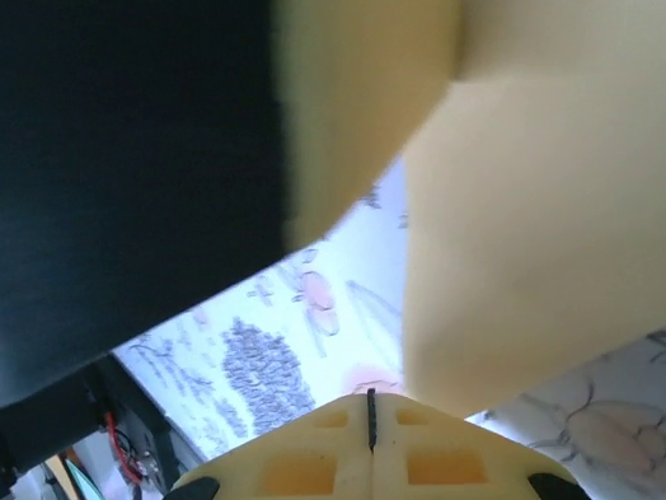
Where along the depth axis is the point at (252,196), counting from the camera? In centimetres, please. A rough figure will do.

~5 centimetres

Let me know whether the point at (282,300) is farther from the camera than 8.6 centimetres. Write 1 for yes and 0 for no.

1

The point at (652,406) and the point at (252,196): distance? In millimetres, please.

~65 millimetres

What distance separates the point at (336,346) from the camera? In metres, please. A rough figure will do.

~0.13 metres

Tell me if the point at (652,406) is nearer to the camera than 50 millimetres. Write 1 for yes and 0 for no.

0

